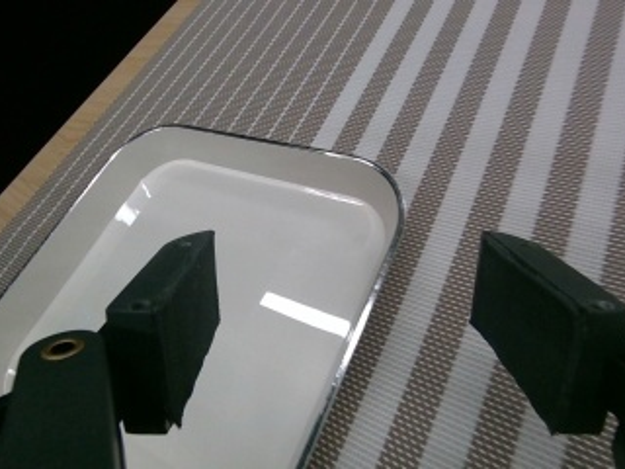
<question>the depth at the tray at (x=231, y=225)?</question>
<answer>About 18.6 centimeters</answer>
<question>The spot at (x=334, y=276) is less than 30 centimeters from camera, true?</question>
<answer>Yes</answer>
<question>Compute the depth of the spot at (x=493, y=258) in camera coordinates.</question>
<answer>About 9.3 centimeters</answer>
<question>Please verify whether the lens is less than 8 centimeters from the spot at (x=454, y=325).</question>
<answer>No</answer>
